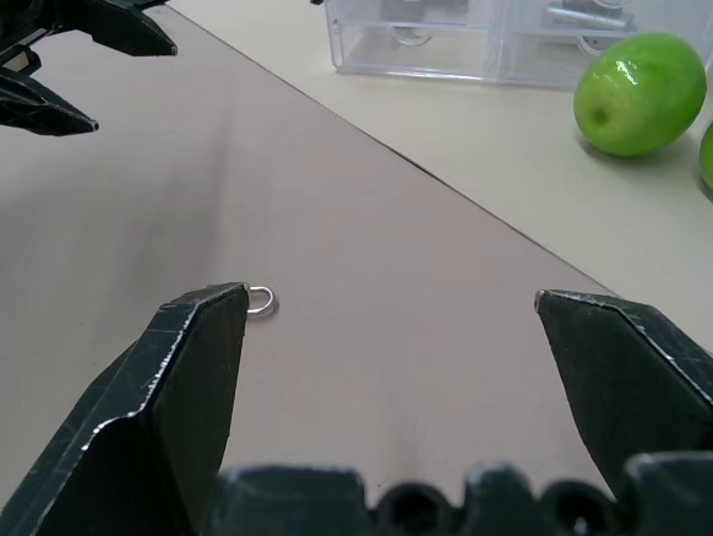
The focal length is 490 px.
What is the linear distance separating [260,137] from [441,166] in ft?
0.495

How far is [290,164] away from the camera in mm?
371

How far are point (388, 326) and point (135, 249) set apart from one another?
174 millimetres

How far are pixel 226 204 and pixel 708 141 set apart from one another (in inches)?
12.42

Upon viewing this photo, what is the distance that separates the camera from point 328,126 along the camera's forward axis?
16.06 inches

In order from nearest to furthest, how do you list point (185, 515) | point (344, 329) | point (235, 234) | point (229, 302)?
point (185, 515) < point (229, 302) < point (344, 329) < point (235, 234)

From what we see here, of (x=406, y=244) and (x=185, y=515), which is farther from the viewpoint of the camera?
(x=406, y=244)

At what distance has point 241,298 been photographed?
10.0cm

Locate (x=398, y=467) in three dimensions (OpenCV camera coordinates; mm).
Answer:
(18, 85, 204)

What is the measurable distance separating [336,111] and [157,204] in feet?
0.571

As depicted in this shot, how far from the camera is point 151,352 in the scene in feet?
0.212

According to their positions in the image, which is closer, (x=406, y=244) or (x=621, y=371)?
(x=621, y=371)

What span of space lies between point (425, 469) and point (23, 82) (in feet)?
0.743

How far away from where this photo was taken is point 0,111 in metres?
0.190

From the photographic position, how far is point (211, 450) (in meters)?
0.074

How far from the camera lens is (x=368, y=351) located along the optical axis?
0.248 m

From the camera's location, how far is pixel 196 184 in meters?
0.355

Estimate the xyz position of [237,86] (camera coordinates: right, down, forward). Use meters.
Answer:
(-0.112, -0.171, 0.456)

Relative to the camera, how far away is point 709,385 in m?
0.060

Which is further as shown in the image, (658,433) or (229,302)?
(229,302)

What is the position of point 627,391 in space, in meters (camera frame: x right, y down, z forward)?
(0.041, 0.019, 0.071)

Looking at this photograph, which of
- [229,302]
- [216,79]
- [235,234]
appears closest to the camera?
[229,302]

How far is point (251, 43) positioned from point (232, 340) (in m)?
0.493
